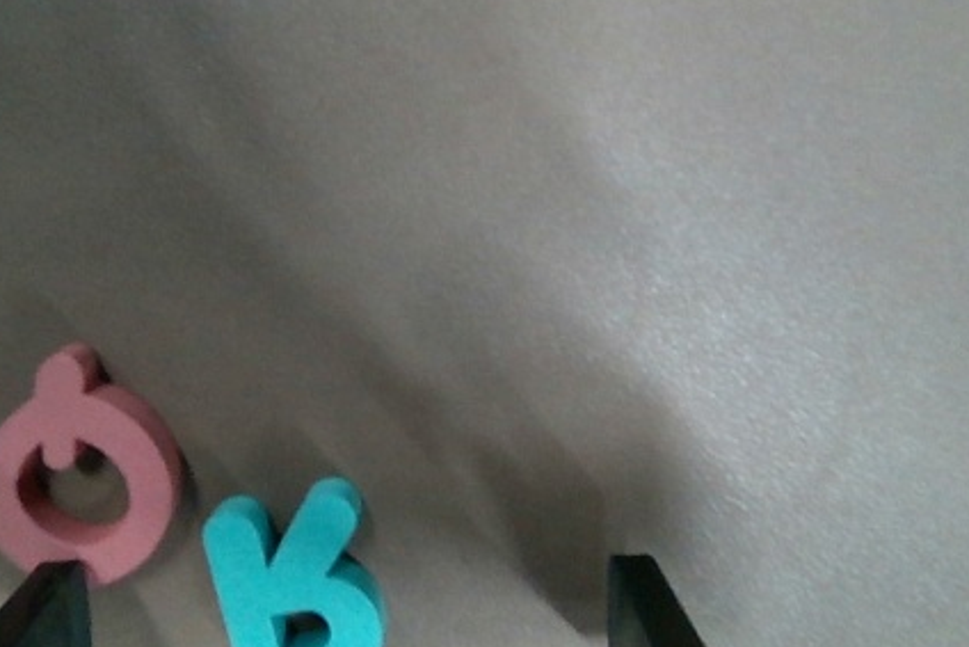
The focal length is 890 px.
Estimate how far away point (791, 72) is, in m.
0.140
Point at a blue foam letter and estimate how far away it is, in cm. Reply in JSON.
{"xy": [270, 581], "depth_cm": 14.4}
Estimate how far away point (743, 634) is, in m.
0.150
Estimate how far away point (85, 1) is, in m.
0.141
